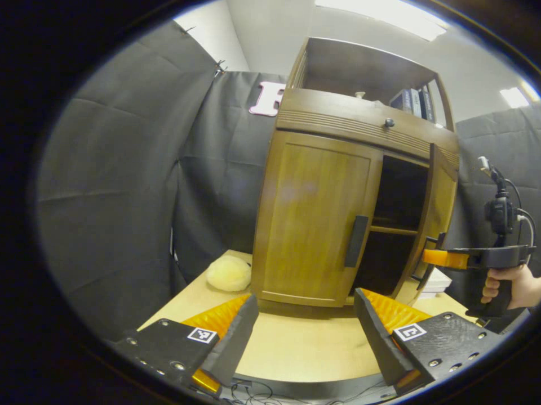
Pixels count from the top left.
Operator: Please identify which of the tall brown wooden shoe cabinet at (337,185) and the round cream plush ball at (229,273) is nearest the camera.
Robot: It looks like the tall brown wooden shoe cabinet is nearer.
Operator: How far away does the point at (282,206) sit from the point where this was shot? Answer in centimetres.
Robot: 43.0 centimetres from the camera.
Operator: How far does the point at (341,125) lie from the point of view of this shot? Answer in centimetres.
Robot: That's 39.1 centimetres.
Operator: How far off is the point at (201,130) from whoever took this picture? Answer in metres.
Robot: About 0.965 metres.
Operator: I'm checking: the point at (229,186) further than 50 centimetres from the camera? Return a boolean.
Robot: True
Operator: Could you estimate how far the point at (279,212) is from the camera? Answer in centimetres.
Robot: I'd estimate 43.3 centimetres.
